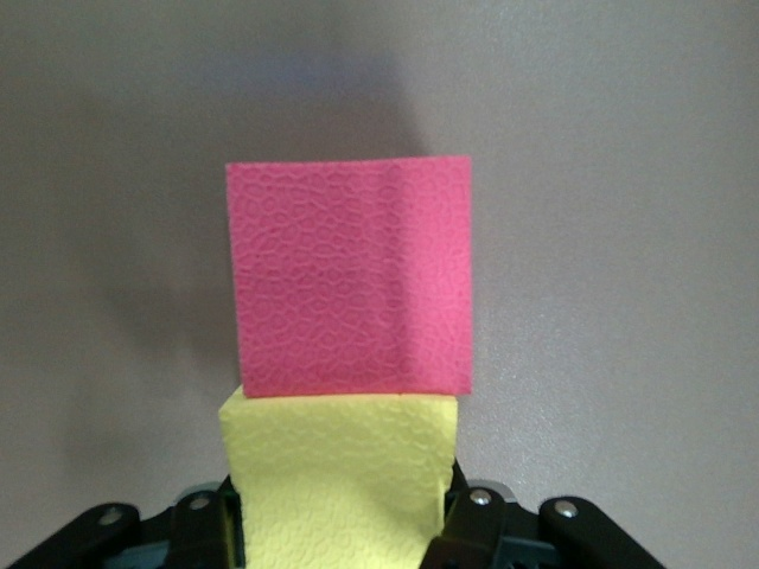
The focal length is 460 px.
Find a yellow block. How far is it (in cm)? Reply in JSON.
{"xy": [340, 477], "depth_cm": 11.5}
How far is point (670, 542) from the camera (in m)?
0.18
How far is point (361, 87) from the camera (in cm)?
16.4
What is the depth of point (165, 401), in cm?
17.9
